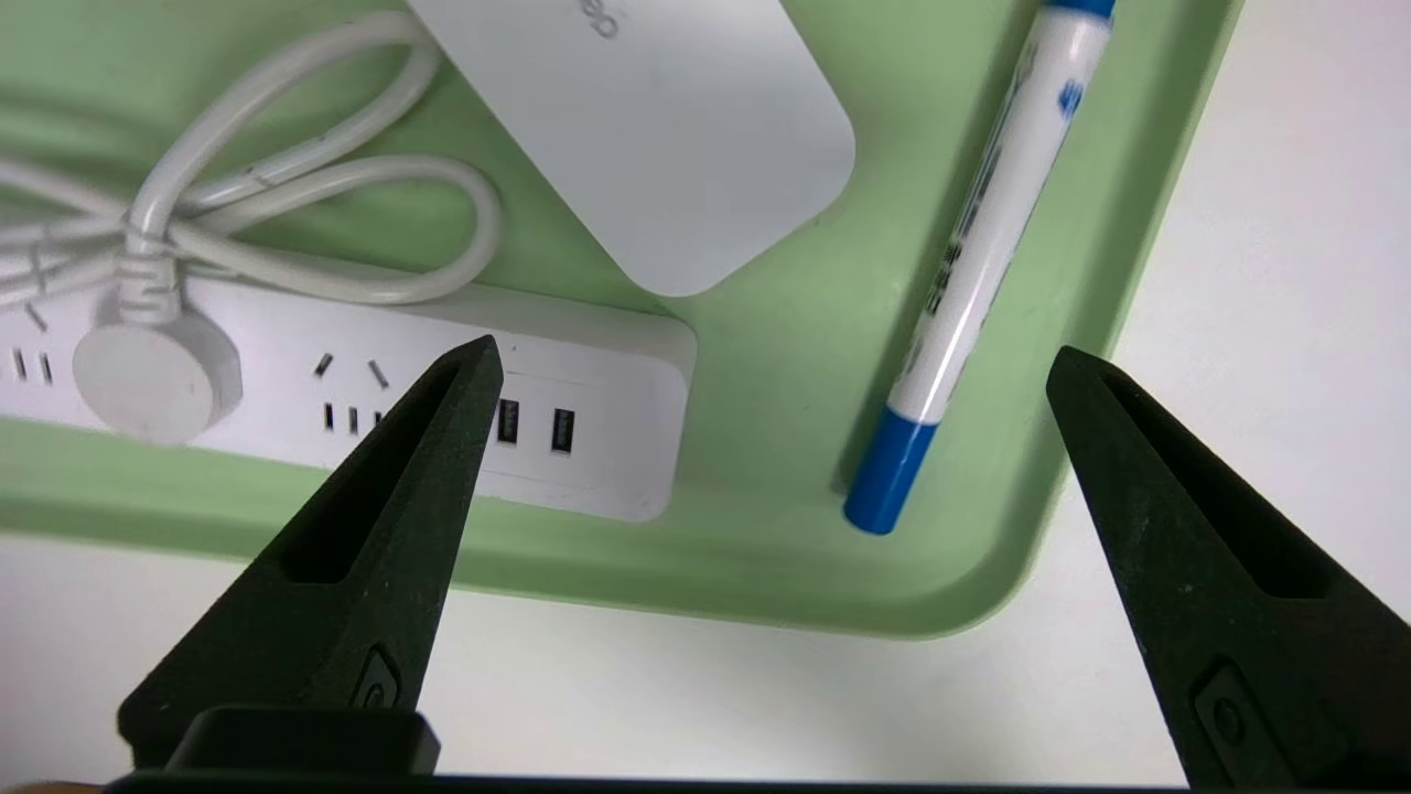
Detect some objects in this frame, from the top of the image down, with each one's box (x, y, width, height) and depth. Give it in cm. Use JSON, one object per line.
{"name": "green tray", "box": [0, 0, 1239, 636], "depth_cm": 20.3}
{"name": "blue and white marker", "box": [843, 0, 271, 535], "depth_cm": 15.4}
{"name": "white power strip", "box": [0, 276, 696, 246], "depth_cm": 18.0}

